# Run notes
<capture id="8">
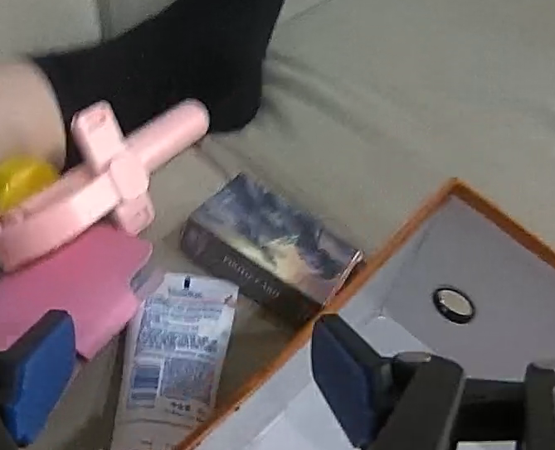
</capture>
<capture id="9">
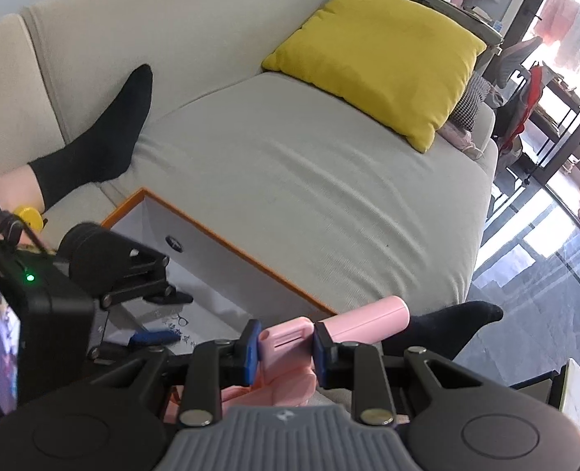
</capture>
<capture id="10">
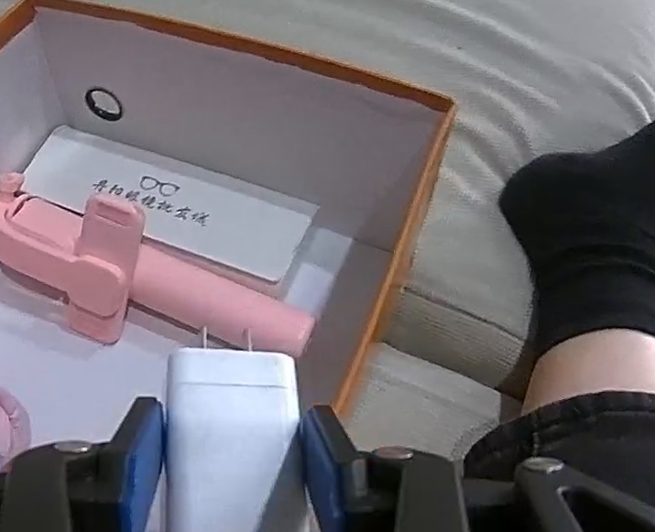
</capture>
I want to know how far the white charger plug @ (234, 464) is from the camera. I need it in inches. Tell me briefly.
It's about 4.9 inches away.

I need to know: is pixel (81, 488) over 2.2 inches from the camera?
Yes

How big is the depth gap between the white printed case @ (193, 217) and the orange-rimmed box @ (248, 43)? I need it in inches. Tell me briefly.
About 2.2 inches.

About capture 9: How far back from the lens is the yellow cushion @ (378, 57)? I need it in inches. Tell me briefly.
Estimated at 22.9 inches.

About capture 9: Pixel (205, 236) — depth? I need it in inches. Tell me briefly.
Pixel (205, 236) sits about 9.6 inches away.

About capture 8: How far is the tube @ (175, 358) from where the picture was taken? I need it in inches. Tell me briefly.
Around 10.9 inches.

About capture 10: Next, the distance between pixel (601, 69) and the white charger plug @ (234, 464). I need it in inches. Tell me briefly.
17.5 inches

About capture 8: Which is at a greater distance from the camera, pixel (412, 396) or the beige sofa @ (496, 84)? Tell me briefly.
The farther one is the beige sofa @ (496, 84).

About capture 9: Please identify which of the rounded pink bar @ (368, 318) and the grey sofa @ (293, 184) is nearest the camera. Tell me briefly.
Pretty sure it's the rounded pink bar.

